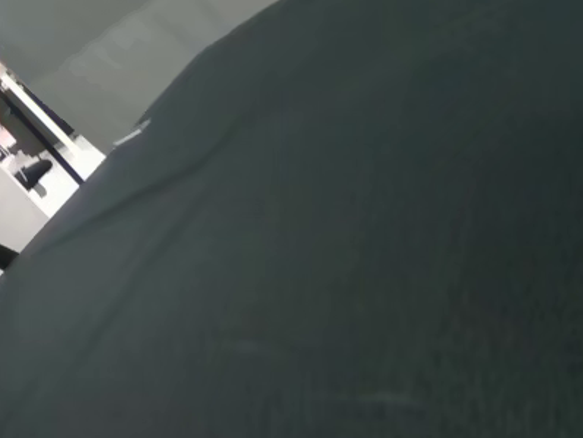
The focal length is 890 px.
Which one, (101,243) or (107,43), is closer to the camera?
(101,243)

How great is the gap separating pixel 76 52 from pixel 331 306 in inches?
72.25

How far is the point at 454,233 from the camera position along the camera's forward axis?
306mm

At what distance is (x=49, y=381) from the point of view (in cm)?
44.8

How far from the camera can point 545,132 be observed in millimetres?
322

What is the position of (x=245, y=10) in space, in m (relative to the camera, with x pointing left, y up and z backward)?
(0.087, 0.390, -1.694)

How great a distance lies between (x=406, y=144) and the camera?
395 mm

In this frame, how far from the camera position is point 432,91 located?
0.42 meters

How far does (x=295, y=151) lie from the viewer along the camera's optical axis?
485mm

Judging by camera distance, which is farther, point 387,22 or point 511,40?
point 387,22

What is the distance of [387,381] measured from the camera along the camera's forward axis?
262 mm

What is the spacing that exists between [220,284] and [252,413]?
0.12 metres

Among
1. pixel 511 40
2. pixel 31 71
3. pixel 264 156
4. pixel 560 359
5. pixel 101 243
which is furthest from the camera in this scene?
pixel 31 71

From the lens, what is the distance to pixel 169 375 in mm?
363

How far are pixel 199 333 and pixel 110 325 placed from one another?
98 millimetres

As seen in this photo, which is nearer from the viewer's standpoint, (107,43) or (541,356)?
(541,356)

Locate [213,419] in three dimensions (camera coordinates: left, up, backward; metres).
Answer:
(0.027, -0.070, -0.309)

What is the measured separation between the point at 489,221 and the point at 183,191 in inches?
11.95

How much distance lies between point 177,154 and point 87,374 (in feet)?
0.87

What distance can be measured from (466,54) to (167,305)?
7.30 inches

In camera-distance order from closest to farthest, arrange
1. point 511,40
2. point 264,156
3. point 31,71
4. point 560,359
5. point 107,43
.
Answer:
point 560,359 → point 511,40 → point 264,156 → point 107,43 → point 31,71

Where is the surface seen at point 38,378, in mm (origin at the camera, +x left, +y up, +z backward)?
(132, -84, -461)

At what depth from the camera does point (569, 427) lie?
20.5cm
